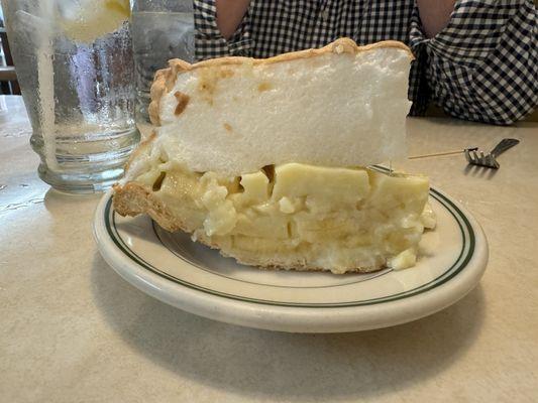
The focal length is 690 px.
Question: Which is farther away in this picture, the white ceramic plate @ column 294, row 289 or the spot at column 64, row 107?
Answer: The spot at column 64, row 107.

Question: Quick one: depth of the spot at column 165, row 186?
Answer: Around 37.4 centimetres.

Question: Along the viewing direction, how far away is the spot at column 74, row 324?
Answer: Around 32.9 centimetres.

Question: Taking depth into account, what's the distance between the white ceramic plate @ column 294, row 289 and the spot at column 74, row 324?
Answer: Around 10.6 centimetres.

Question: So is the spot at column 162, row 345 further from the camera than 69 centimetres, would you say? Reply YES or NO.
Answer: NO.

